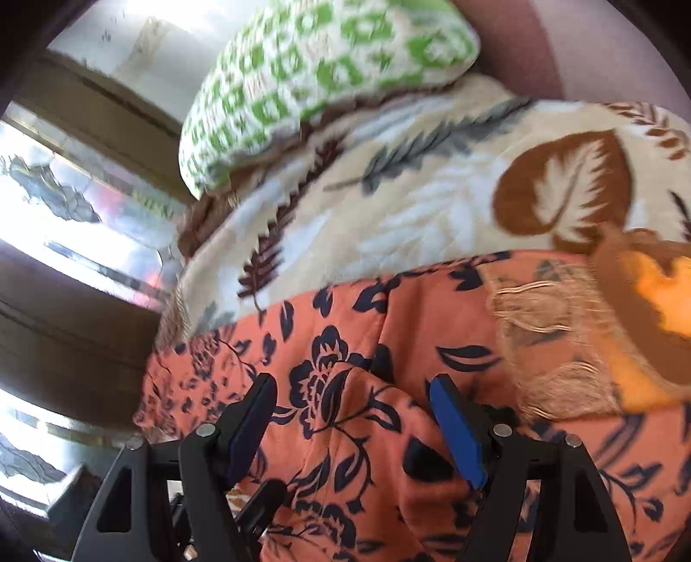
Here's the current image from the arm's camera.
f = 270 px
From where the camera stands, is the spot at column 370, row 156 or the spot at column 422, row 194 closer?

the spot at column 422, row 194

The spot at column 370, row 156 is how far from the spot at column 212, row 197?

about 23.1 centimetres

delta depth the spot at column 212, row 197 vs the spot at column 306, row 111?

about 8.7 centimetres

